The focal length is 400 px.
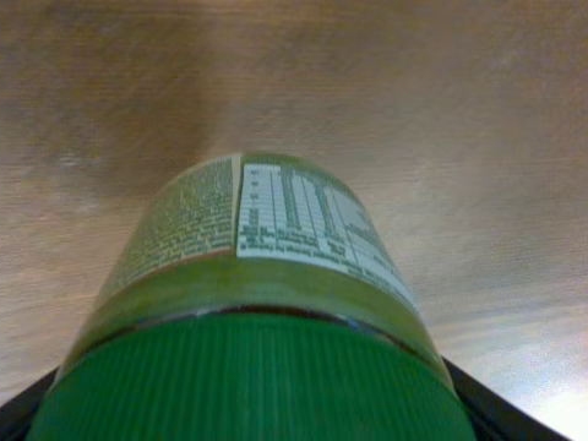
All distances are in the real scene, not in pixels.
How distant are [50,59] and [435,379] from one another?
13.0cm

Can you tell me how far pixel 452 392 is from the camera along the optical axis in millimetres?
67

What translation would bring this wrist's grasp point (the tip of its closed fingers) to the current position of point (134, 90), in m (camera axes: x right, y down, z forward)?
(-0.042, -0.076, 0.030)

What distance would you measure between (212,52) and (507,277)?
19.6cm

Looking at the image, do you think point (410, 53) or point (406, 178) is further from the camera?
point (406, 178)

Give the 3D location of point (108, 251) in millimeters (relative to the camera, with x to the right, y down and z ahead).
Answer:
(-69, 12, 142)

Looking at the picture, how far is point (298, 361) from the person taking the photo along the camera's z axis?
5.2 cm

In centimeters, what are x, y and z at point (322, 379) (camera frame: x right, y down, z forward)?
(0.4, 2.0, 5.1)

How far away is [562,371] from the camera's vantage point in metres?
0.29

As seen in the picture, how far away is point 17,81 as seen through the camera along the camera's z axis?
11.2cm

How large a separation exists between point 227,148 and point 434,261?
121 millimetres

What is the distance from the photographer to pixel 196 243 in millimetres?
70

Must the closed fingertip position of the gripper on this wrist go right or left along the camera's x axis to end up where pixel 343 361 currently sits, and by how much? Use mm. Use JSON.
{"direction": "right", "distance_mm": 16}

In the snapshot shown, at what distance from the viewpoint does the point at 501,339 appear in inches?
9.90

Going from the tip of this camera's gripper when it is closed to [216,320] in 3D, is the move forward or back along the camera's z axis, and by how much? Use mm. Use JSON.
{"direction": "back", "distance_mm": 40}

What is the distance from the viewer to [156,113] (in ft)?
0.43

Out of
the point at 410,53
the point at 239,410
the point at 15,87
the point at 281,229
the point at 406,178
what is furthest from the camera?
the point at 406,178

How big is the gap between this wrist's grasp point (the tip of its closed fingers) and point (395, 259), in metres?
0.12

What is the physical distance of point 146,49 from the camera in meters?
0.12

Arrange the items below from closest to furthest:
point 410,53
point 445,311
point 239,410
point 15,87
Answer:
point 239,410 < point 15,87 < point 410,53 < point 445,311

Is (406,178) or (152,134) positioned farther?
(406,178)

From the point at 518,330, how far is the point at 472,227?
94mm

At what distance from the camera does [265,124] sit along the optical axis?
5.73 inches

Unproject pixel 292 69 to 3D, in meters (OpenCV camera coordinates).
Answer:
(-0.001, -0.054, 0.141)

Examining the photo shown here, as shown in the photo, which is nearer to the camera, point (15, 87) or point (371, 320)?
point (371, 320)

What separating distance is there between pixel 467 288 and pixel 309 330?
19.0cm

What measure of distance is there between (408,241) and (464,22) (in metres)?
0.09
